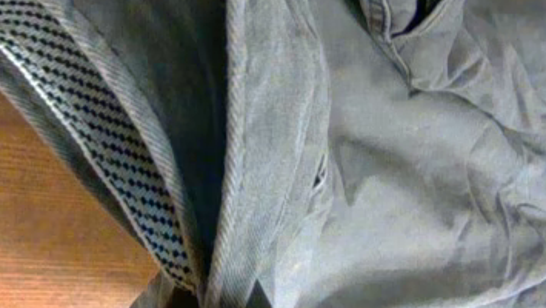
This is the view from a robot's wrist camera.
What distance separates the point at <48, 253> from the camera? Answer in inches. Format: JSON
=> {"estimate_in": 8.4}
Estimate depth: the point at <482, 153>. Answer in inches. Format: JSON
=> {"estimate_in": 13.7}
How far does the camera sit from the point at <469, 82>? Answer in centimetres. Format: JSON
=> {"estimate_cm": 32.3}
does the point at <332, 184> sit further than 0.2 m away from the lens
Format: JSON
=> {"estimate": true}
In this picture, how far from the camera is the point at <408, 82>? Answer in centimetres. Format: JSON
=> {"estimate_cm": 30.3}
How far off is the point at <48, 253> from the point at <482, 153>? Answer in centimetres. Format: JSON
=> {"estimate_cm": 27.5}
